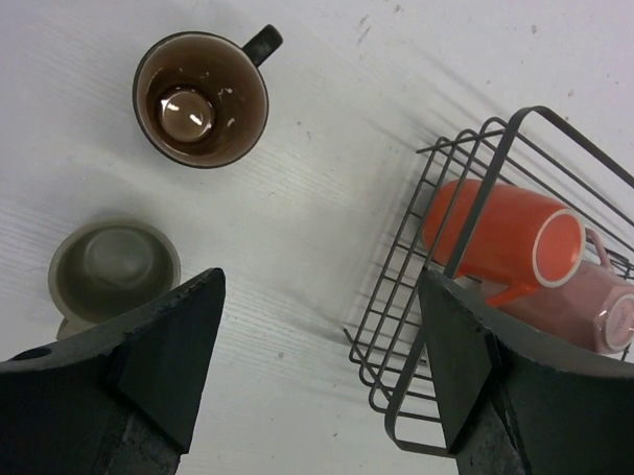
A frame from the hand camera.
Hey, is the orange cup at pixel (525, 247) off to the left of your fingertips? Answer yes or no.

No.

Measured against the orange cup at pixel (525, 247), does the dark brown-black cup at pixel (201, 99) sit left or right in the frame?

Left.

Where is the dark brown-black cup at pixel (201, 99) relative to the pink cup at pixel (592, 312) in the image, left or right?

Left.

The orange cup at pixel (525, 247) remains still. In the picture, must the dark brown-black cup at pixel (201, 99) travel down or up to get to it?

Down.

